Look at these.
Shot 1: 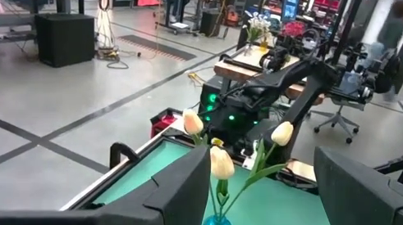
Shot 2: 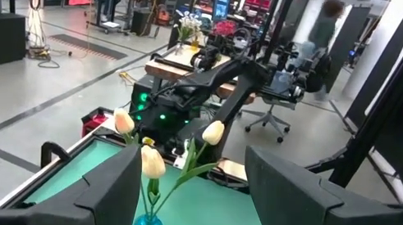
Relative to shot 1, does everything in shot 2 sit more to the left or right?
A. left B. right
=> A.
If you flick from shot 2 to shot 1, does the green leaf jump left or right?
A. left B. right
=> B.
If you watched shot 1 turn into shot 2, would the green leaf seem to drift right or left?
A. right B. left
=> B.
